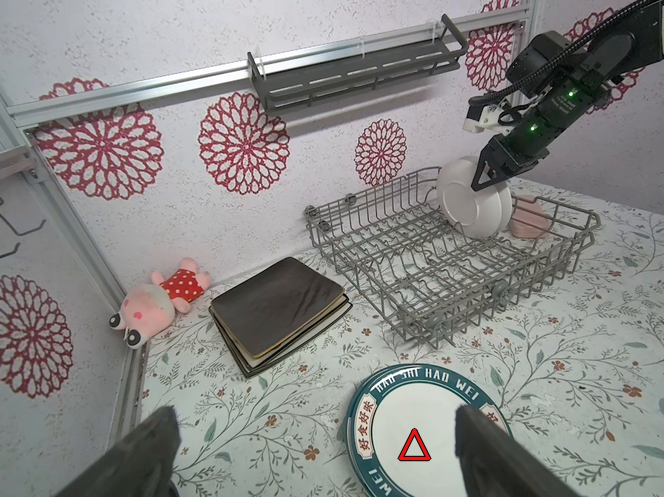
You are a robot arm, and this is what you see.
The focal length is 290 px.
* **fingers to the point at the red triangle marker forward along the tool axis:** 16.0 cm
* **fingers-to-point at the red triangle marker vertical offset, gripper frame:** Down by 26.6 cm
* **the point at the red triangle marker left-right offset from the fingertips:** Right by 12.1 cm
